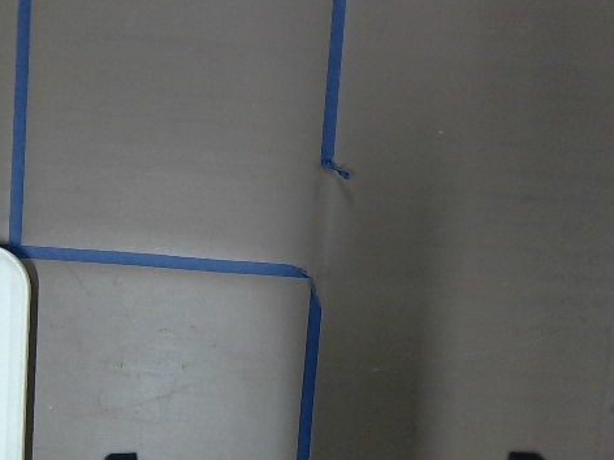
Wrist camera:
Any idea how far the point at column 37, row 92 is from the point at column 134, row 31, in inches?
3.5in.
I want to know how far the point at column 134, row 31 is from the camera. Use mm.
463mm.
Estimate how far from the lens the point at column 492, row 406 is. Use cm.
48.7cm.
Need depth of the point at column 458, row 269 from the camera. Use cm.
48.1cm.
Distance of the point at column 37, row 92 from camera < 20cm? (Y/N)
N.
